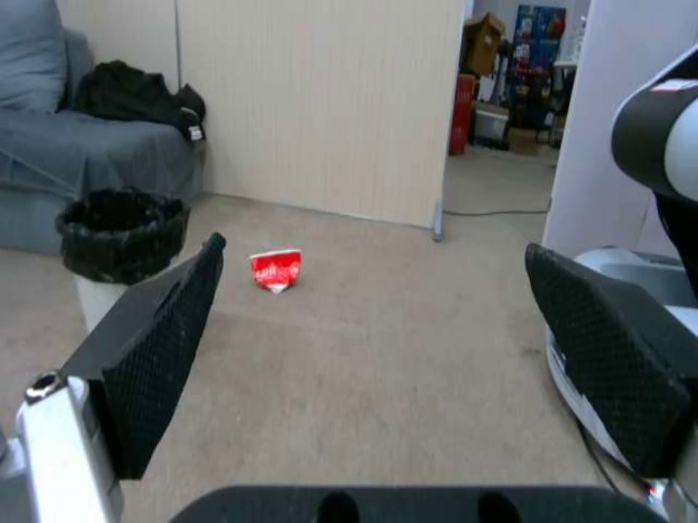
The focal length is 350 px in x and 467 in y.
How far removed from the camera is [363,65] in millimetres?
1543

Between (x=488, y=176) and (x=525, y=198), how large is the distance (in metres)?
0.56

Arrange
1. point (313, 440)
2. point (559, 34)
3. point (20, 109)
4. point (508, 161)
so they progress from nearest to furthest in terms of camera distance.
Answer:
1. point (313, 440)
2. point (20, 109)
3. point (508, 161)
4. point (559, 34)

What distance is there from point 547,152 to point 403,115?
329.2cm

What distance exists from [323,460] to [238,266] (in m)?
0.70

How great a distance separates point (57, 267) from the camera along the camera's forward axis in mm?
1103

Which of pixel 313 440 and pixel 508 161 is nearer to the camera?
pixel 313 440

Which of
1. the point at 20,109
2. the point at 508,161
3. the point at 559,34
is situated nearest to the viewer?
the point at 20,109

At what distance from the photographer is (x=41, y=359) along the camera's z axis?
0.77 m

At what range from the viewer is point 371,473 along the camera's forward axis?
608 mm

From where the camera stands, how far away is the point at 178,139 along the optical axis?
1.48m

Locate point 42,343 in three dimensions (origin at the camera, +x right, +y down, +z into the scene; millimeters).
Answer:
(-708, 139, 810)

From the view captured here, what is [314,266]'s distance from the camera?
1.24 metres

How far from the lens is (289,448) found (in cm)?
63.7

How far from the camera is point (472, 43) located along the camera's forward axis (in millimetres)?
4802

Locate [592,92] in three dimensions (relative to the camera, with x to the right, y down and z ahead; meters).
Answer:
(0.913, -0.484, 1.339)

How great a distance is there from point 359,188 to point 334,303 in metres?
0.71

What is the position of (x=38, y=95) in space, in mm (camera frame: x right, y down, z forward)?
(-1294, -521, 1462)

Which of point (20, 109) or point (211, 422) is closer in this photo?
point (211, 422)

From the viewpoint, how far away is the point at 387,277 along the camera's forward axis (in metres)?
1.22

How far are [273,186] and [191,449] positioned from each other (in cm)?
124.5

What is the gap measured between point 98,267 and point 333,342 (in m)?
0.51

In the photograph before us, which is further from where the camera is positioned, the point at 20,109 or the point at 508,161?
the point at 508,161
